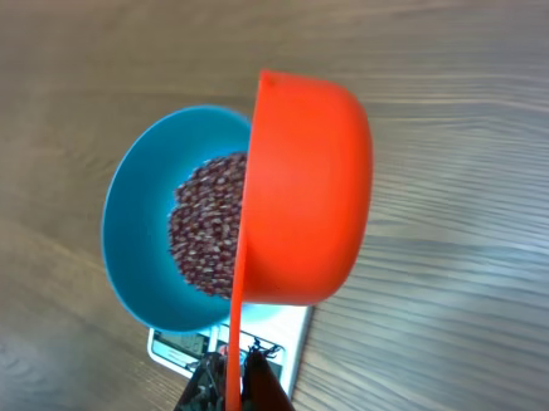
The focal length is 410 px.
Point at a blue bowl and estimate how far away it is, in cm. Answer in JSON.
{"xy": [200, 133], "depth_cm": 33.4}
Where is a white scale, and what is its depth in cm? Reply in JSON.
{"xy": [273, 322], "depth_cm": 33.4}
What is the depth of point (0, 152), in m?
0.641
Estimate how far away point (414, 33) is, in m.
0.336
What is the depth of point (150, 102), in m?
0.484
